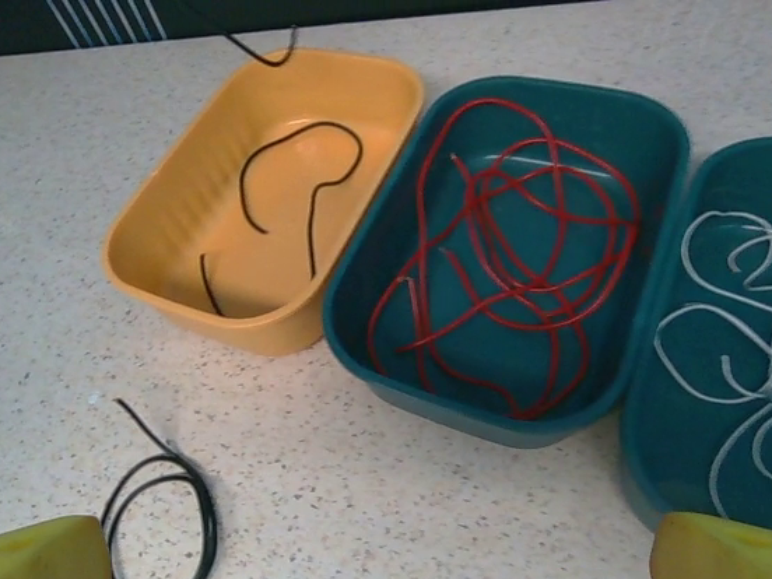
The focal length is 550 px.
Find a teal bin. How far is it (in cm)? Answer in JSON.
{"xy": [627, 129], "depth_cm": 36.0}
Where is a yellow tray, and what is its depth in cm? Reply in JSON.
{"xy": [186, 213], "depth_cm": 41.6}
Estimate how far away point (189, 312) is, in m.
0.320
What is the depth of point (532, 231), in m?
0.382
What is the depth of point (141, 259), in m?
0.386
